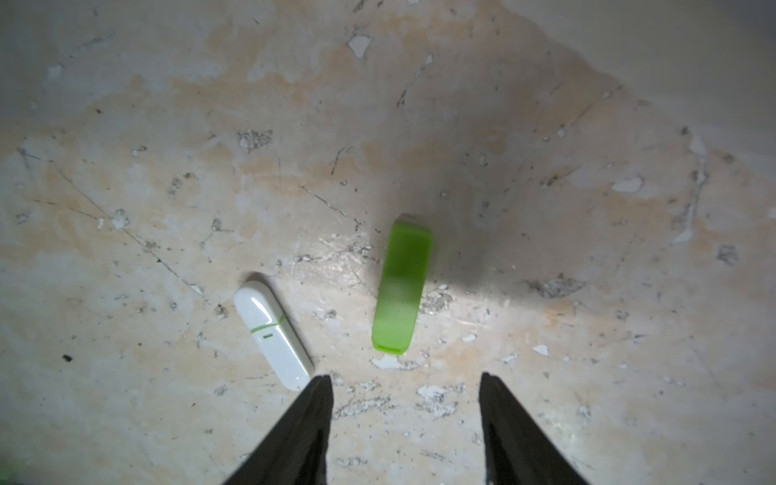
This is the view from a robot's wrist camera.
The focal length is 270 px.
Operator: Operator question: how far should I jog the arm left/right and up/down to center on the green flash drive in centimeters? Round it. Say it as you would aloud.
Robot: Right zero centimetres, up two centimetres.
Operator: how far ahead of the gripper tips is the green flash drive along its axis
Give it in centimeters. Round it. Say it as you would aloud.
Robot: Three centimetres.
